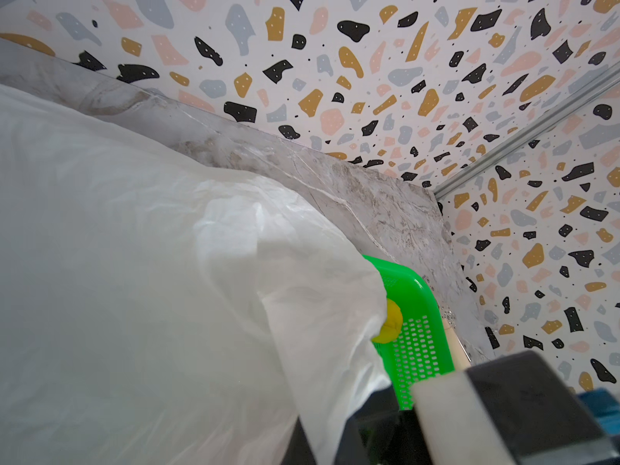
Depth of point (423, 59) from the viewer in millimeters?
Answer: 457 mm
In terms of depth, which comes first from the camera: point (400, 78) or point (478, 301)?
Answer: point (400, 78)
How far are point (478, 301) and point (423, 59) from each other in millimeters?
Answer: 634 mm
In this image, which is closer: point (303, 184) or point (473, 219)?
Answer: point (303, 184)
